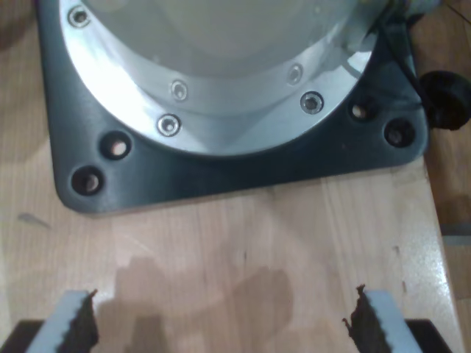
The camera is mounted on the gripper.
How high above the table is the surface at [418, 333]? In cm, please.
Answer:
6.6cm
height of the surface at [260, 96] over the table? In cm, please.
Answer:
1.9cm
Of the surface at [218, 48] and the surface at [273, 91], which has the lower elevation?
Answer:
the surface at [273, 91]
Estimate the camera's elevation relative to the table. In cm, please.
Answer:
17.6cm
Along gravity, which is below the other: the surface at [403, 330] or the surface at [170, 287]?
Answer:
the surface at [170, 287]
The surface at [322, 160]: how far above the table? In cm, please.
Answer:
0.0cm
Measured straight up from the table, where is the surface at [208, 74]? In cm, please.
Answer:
3.9cm
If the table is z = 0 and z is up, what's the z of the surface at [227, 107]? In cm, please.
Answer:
1.6cm
